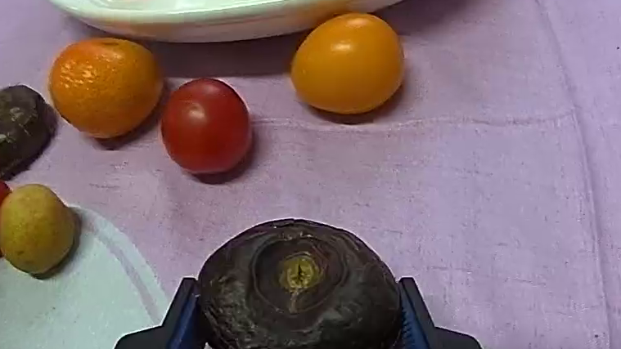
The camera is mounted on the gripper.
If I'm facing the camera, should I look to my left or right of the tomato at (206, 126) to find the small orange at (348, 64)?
Left
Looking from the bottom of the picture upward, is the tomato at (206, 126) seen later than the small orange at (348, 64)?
No
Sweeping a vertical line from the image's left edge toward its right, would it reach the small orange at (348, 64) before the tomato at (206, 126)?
No
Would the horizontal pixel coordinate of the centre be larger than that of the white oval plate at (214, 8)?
Yes
